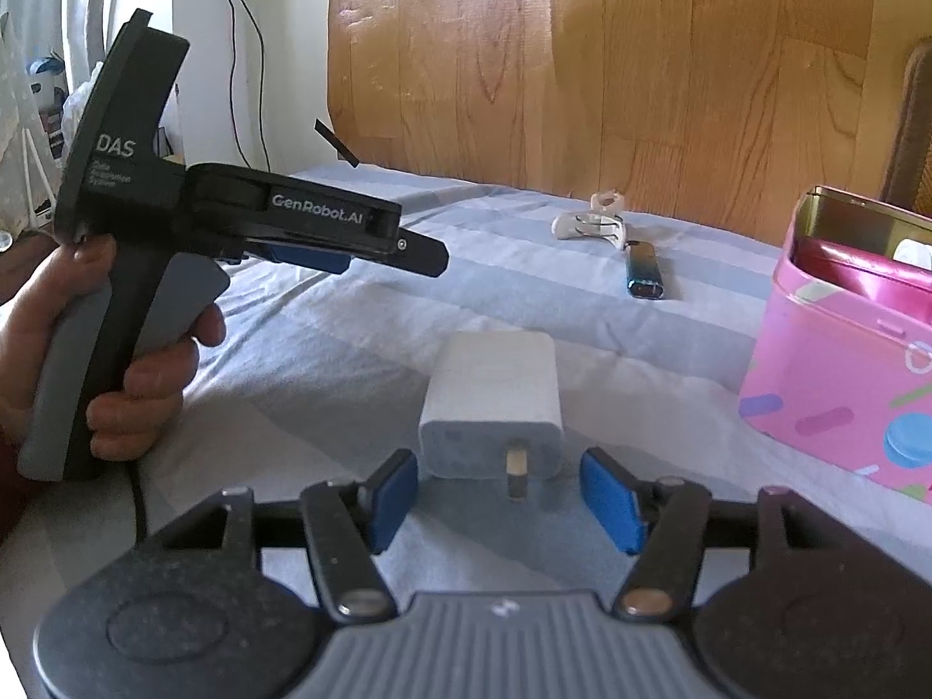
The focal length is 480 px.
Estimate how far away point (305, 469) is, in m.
0.165
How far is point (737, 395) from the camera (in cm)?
20.1
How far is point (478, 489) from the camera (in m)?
0.156
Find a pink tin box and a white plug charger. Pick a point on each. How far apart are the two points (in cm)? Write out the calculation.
Pink tin box: at (851, 382), depth ≈ 14.4 cm
White plug charger: at (491, 415), depth ≈ 13.5 cm
Gap across the image ≈ 13.3 cm
Depth gap = 14.4 - 13.5 = 0.9 cm
Straight-line distance = √(gap across the image² + depth gap²) = √(13.3² + 0.9²) = 13.3 cm
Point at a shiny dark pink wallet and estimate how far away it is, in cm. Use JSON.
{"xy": [837, 269], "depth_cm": 21.6}
